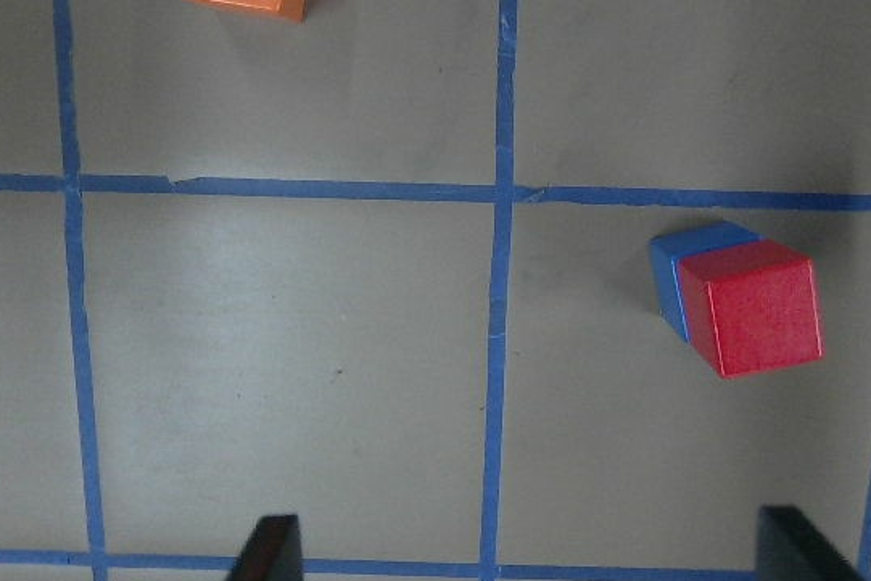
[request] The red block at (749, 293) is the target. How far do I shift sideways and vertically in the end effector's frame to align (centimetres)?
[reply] Right by 11 centimetres, up by 2 centimetres
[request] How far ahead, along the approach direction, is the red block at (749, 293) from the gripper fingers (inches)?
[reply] 7 inches
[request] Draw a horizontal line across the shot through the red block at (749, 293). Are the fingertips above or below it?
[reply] Below
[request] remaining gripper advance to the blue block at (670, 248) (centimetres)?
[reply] 25 centimetres
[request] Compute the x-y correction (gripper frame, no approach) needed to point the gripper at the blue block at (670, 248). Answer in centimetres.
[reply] Right by 10 centimetres, up by 4 centimetres
